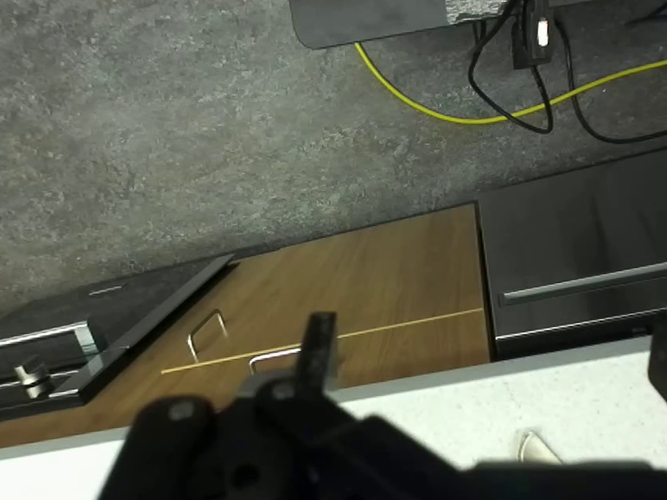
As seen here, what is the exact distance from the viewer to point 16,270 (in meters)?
1.80

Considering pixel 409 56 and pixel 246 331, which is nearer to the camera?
pixel 246 331

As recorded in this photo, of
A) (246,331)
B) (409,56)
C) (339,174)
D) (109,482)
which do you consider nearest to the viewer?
(109,482)

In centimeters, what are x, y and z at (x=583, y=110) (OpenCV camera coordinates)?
(54.4, -30.3, 123.2)

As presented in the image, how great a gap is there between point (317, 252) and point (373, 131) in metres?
0.33

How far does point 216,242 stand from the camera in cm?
161.2

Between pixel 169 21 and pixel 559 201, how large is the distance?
3.340 feet

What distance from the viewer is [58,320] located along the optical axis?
1.20m

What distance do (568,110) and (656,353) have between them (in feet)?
4.11

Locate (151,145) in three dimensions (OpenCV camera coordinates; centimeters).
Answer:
(-47.2, -27.4, 156.8)

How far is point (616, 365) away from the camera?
1.604 feet

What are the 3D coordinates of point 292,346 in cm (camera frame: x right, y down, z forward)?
(-5.4, 13.0, 79.0)

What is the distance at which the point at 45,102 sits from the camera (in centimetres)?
160.3

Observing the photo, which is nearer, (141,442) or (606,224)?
(141,442)

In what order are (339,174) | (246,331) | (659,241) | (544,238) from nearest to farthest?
(659,241) < (544,238) < (246,331) < (339,174)

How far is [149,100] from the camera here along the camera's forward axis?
1.53m

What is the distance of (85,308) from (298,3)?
1.00 m

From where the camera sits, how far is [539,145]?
130.7cm

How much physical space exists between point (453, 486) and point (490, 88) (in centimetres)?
130.6

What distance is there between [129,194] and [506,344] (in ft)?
4.28

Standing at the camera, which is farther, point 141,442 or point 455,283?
point 455,283

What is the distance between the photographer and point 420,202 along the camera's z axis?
4.697ft

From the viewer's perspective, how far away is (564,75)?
1225 millimetres
